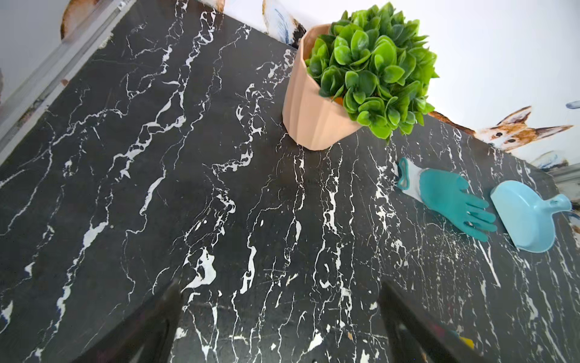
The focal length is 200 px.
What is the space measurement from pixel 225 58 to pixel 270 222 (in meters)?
0.274

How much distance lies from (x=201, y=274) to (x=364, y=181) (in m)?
0.285

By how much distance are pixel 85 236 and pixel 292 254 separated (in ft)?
0.768

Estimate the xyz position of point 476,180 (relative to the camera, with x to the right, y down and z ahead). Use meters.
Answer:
(0.439, 0.006, 0.462)

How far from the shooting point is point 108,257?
216 mm

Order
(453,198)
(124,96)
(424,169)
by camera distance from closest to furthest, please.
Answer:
(124,96)
(453,198)
(424,169)

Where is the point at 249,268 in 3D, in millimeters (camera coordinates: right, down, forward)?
(-43, 107, 255)

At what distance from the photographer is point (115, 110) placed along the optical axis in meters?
0.266

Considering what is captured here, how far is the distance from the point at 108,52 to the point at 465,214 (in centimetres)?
64.6

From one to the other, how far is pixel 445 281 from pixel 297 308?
0.270 metres

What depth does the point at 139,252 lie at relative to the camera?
22.5 cm

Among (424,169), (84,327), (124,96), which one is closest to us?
(84,327)

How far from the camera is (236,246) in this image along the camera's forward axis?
25.9 cm

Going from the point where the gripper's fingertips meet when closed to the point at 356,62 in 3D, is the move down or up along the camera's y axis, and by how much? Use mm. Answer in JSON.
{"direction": "up", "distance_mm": 154}

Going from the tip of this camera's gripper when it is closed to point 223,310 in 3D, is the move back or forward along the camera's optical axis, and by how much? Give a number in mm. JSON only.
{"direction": "forward", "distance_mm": 137}

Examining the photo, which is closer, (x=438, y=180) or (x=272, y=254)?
(x=272, y=254)

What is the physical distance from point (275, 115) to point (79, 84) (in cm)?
26.5

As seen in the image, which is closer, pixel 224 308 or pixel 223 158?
pixel 224 308

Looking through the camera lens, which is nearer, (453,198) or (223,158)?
(223,158)

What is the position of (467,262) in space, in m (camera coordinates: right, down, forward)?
(0.337, 0.146, 0.372)

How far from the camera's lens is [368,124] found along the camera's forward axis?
8.38 inches

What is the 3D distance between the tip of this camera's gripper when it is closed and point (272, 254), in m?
0.180

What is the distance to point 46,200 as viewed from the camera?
0.704 feet

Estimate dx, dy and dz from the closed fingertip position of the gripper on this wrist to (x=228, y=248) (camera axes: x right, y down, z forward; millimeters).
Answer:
(-70, 33, 160)

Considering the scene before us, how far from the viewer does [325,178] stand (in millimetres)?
336

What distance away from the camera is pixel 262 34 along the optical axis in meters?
0.400

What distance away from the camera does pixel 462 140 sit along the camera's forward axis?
1.628ft
